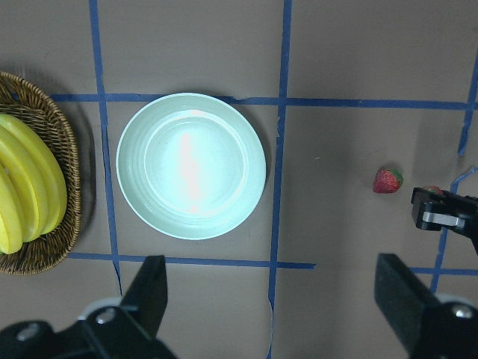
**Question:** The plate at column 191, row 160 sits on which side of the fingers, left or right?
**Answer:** left

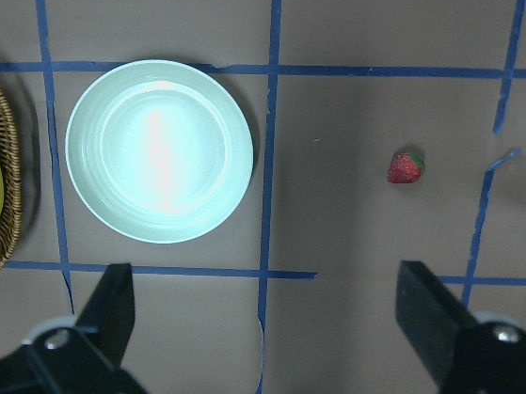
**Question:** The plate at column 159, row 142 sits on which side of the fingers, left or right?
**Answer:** left

